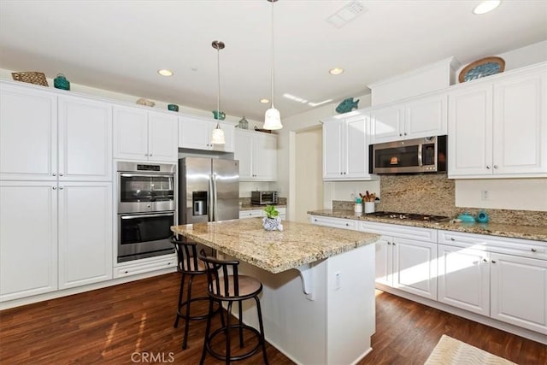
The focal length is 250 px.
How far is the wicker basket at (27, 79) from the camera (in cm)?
276.6
